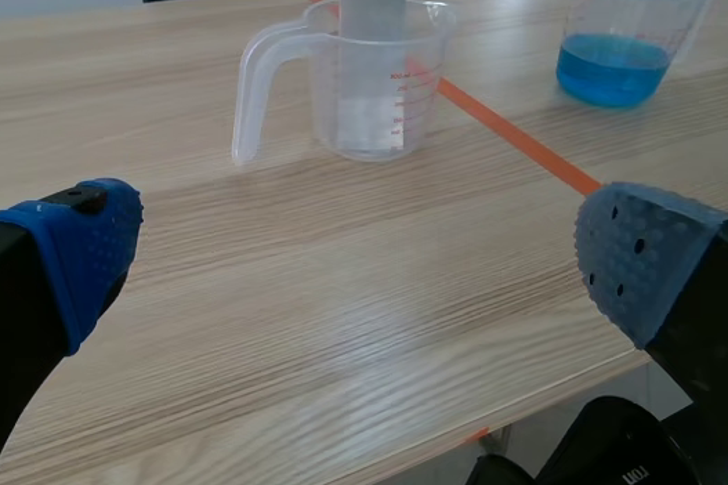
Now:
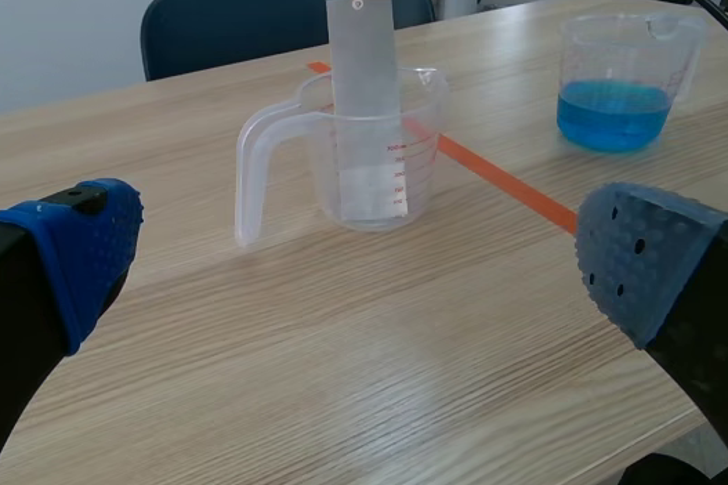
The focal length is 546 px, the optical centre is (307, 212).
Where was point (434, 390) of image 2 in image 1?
[418, 308]
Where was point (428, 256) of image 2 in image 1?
[421, 188]
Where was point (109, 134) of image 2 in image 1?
[105, 51]
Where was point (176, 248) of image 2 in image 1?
[171, 163]
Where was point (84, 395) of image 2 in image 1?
hidden
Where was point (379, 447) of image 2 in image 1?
[363, 353]
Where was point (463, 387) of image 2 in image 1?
[446, 307]
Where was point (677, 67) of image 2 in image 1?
[681, 24]
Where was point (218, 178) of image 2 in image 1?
[216, 101]
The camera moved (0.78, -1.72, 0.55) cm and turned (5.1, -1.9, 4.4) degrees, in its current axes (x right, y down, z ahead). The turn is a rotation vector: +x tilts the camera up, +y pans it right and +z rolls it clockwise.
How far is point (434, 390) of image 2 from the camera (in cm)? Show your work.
Match in image 1: (418, 308)
Lens distortion: small
Without the rotation = (418, 308) rotated by (-5.1, 1.9, -4.4) degrees = (448, 350)
Shift in y = 350 − 390 = -40 px
Pixels from centre = 350 − 212 = 138 px
Depth = (focal length × move down − pixels from centre × move ahead) / shift = (546 × (-1.72) − 138 × 0.55) / (-40) = (-939.12 − 75.9) / (-40) = -1015.02 / (-40) = 25.4 cm
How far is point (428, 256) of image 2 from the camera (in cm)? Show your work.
Match in image 1: (421, 188)
Lens distortion: small
Without the rotation = (421, 188) rotated by (-5.1, 1.9, -4.4) degrees = (440, 227)
Shift in y = 227 − 256 = -29 px
Pixels from centre = 227 − 212 = 15 px
Depth = (focal length × move down − pixels from centre × move ahead) / shift = (546 × (-1.72) − 15 × 0.55) / (-29) = (-939.12 − 8.25) / (-29) = -947.37 / (-29) = 32.7 cm
